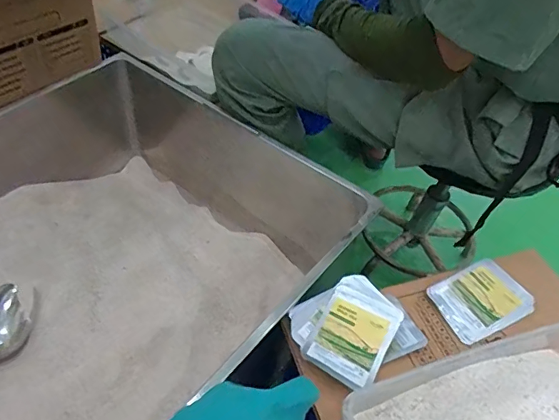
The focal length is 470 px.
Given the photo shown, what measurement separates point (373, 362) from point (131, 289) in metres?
0.542

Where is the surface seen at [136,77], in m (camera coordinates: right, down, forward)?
(-0.310, -0.287, 1.001)

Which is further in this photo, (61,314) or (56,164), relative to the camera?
(56,164)

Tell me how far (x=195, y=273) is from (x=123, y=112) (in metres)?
0.400

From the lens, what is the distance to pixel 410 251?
1.185m

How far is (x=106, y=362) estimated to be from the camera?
826 mm

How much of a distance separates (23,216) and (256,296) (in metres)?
0.499

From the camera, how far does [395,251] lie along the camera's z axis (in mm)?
1146

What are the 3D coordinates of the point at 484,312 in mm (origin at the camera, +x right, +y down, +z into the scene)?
(287, 144, 674)

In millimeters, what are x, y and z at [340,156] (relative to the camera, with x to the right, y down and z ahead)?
(183, -162, 1418)

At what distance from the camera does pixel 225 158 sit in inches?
39.08

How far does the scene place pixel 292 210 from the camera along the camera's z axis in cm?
100.5

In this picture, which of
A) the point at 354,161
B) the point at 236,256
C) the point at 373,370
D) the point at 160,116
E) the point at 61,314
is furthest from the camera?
the point at 354,161

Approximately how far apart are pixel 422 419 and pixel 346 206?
0.479 m

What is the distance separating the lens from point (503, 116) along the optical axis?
0.681m

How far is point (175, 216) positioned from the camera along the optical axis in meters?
1.067

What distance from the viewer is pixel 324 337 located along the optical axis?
593 mm

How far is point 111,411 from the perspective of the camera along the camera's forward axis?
0.768 metres

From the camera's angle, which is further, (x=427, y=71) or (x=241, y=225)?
(x=241, y=225)

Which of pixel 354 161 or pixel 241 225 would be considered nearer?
pixel 241 225

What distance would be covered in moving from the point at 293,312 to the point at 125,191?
648mm

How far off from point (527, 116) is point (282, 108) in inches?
14.90

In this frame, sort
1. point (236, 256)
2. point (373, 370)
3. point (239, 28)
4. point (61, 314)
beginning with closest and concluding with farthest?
1. point (373, 370)
2. point (239, 28)
3. point (61, 314)
4. point (236, 256)
